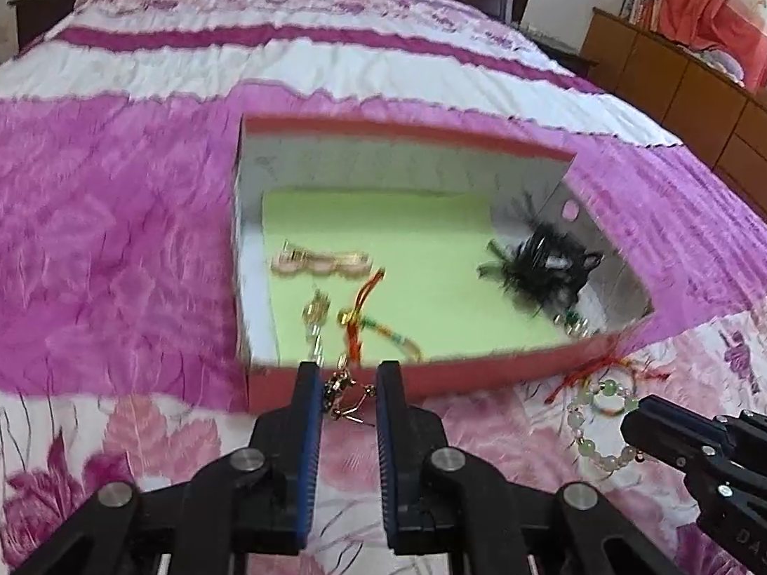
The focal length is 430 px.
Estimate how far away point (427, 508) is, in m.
0.068
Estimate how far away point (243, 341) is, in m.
0.184
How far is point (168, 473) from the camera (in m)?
0.171
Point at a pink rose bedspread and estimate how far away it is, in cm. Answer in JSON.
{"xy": [37, 245], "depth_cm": 24.2}
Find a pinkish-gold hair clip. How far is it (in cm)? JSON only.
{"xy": [322, 262], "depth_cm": 28.7}
